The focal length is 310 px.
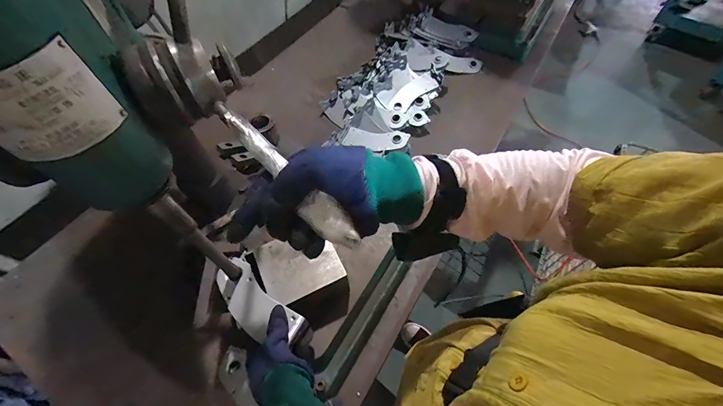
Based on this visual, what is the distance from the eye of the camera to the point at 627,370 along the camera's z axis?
0.600ft

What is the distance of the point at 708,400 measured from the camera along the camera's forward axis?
15.1 cm

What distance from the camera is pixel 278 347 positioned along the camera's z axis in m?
0.424

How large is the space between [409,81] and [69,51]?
2.725 feet

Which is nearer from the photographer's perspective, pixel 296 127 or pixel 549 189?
pixel 549 189

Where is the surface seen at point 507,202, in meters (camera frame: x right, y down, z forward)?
(0.144, 0.000, 0.309)

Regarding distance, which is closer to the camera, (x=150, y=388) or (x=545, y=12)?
(x=150, y=388)

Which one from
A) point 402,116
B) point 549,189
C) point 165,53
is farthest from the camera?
point 402,116

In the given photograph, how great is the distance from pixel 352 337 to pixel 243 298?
0.203m

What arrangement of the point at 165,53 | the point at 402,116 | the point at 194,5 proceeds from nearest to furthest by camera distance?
the point at 165,53 → the point at 402,116 → the point at 194,5

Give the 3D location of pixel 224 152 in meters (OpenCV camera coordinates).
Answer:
(-0.344, -0.128, 0.787)

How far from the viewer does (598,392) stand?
0.604ft

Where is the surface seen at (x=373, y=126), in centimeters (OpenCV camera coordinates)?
(3.3, -20.9, 86.2)

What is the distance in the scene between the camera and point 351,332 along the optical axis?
564 millimetres

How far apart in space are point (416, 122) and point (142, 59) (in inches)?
27.28

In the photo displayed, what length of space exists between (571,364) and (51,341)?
845 mm

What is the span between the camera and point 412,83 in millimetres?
904

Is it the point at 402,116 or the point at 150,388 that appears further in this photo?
the point at 402,116

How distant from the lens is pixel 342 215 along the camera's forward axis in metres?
0.268

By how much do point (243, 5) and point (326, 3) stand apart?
532mm

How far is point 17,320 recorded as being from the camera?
0.620 metres

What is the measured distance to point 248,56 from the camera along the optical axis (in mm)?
1481

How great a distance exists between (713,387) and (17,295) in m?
1.030
